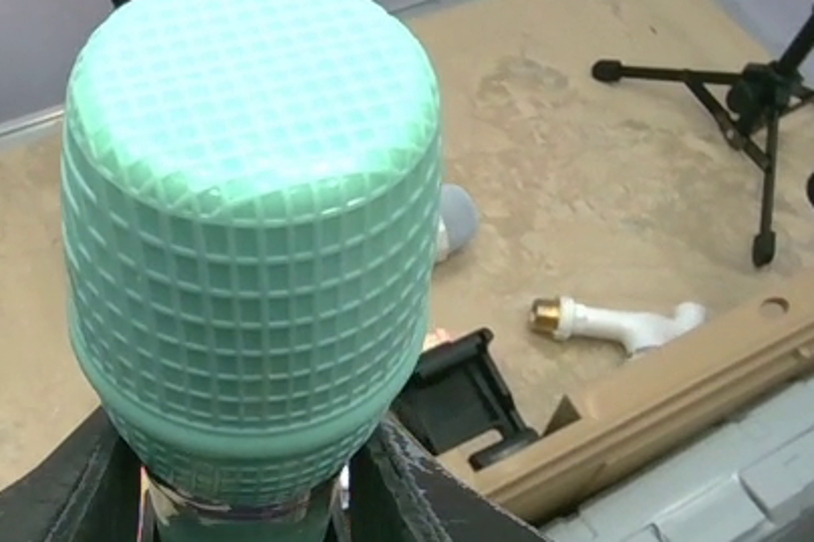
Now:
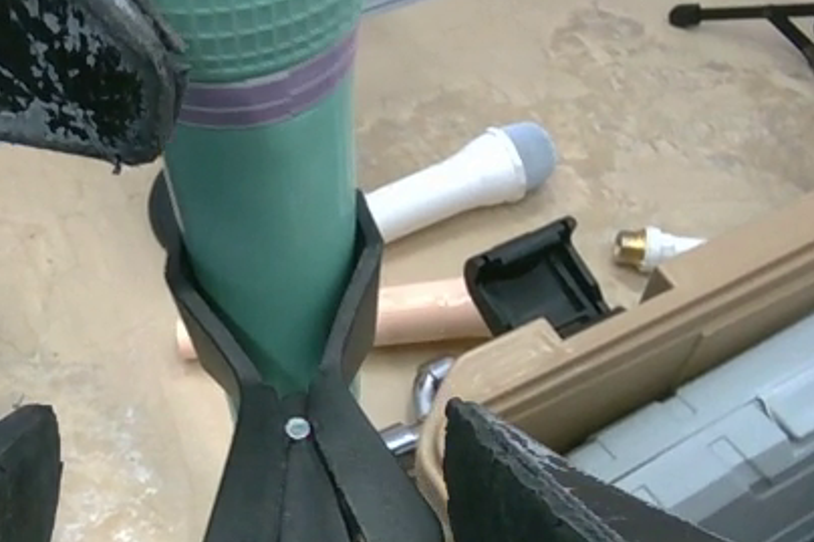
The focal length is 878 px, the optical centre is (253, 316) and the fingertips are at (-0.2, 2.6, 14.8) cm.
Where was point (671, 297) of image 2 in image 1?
[579, 429]
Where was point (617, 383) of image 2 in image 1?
[525, 509]
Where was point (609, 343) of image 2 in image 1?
[520, 479]
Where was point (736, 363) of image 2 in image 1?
[637, 483]
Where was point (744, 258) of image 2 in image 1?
[648, 392]
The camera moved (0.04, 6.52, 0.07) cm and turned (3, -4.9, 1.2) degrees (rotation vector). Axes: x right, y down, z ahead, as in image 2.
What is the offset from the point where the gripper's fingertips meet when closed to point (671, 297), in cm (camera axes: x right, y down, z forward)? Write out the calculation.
Same point in image 1: (579, 429)
Lens distortion: small
Without the rotation = (579, 429) rotated by (-3, 4.9, -1.2) degrees = (674, 473)
Disparity in y = 473 - 297 = 176 px
Pixels from centre = 473 - 316 = 157 px
Depth = (focal length * move down - pixels from centre * move ahead) / disparity = (878 * 6.52 - 157 * 0.07) / 176 = (5724.56 - 10.99) / 176 = 5713.57 / 176 = 32.5 cm
Right of the camera = (x - centre x) * depth / focal length = (671 - 253) * 32.5 / 878 = 15.5 cm
Down from the camera = (y - centre y) * depth / focal length = (297 - 316) * 32.5 / 878 = -0.7 cm
From the fingertips = (right, down, depth) - fingertips = (15.5, -0.7, 32.5) - (-0.2, 2.6, 14.8) = (15.7, -3.3, 17.7) cm
Between the fingers? no
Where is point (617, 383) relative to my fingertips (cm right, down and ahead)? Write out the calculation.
Same point in image 1: (525, 509)
Lens distortion: small
Without the rotation = (525, 509) rotated by (-3, 4.9, -1.2) degrees = (619, 558)
Disparity in y = 558 - 383 = 175 px
Pixels from centre = 558 - 316 = 242 px
Depth = (focal length * move down - pixels from centre * move ahead) / disparity = (878 * 6.52 - 242 * 0.07) / 175 = (5724.56 - 16.94) / 175 = 5707.62 / 175 = 32.6 cm
Right of the camera = (x - centre x) * depth / focal length = (617 - 253) * 32.6 / 878 = 13.5 cm
Down from the camera = (y - centre y) * depth / focal length = (383 - 316) * 32.6 / 878 = 2.5 cm
From the fingertips = (right, down, depth) - fingertips = (13.5, 2.5, 32.6) - (-0.2, 2.6, 14.8) = (13.7, -0.1, 17.8) cm
Between the fingers? no
